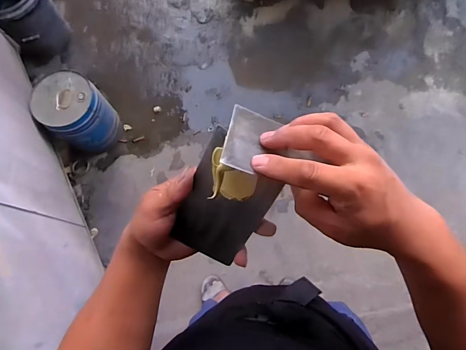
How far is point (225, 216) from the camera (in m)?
0.314
